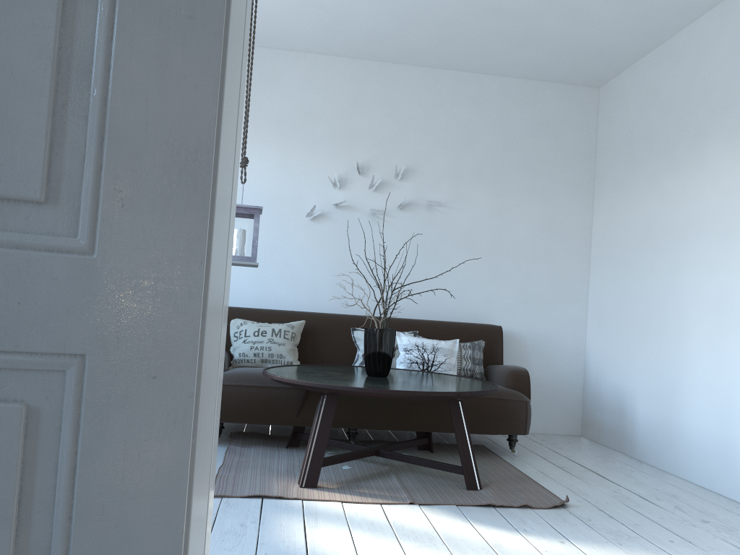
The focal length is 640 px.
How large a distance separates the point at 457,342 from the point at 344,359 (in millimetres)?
810

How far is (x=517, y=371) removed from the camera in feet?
13.9

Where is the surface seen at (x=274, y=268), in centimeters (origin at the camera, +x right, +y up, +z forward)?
(-71, 16, 481)

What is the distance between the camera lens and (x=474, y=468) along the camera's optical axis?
3.22 metres

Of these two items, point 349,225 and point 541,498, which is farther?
point 349,225

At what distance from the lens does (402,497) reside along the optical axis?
2.98 meters

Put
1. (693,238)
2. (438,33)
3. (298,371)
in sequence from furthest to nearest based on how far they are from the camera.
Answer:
(438,33), (693,238), (298,371)

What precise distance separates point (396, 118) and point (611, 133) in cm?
167

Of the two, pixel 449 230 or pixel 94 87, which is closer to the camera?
pixel 94 87

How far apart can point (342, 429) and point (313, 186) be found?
5.98ft

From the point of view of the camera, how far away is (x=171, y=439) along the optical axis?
2.47 feet

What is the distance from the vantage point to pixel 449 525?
104 inches

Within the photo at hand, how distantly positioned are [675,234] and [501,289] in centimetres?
138

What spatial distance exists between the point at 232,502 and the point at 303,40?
336 cm

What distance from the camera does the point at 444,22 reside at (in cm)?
426

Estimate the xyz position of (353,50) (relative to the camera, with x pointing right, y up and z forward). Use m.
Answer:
(-0.13, 1.79, 4.80)

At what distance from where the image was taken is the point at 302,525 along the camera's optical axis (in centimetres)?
251

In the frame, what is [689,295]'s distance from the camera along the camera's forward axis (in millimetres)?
3860

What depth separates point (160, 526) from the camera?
75 centimetres

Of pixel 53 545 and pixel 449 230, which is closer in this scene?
pixel 53 545

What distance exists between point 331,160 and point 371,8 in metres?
1.17

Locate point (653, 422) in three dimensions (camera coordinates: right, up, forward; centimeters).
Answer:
(183, -86, 413)

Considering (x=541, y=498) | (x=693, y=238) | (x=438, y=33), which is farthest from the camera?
(x=438, y=33)
